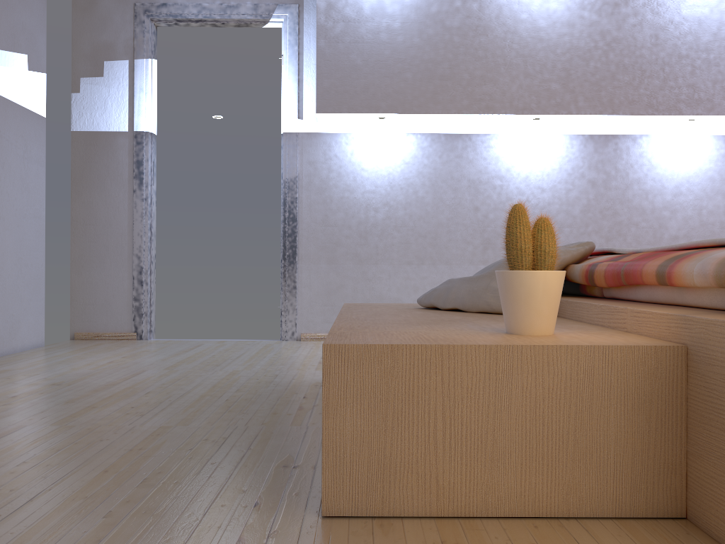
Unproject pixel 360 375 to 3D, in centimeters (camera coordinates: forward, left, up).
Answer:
(110, 0, -18)

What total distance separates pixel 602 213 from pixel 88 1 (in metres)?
3.49

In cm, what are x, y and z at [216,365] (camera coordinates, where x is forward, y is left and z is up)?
(289, 67, -43)

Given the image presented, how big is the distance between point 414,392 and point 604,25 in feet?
11.1

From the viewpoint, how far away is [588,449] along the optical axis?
3.63ft

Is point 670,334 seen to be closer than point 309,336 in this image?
Yes

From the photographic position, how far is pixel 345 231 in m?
3.95

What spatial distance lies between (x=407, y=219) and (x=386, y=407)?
2.91m

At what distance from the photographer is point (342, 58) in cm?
372

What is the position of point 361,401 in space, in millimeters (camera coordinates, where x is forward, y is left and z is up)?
(1104, 2, -228)

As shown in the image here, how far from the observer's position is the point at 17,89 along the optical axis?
3299 millimetres

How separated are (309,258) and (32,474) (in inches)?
106

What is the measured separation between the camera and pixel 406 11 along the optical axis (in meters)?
3.73

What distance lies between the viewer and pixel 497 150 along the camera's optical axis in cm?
395

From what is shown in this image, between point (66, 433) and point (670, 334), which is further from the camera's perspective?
point (66, 433)

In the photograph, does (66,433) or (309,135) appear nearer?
(66,433)

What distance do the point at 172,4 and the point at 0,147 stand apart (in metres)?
1.45

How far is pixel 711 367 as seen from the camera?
1.03 metres

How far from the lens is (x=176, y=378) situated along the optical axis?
100 inches

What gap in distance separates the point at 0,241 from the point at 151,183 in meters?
1.03

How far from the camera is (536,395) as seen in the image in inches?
43.5

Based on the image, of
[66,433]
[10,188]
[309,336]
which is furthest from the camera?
[309,336]

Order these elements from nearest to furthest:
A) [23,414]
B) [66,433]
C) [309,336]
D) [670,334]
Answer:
[670,334]
[66,433]
[23,414]
[309,336]
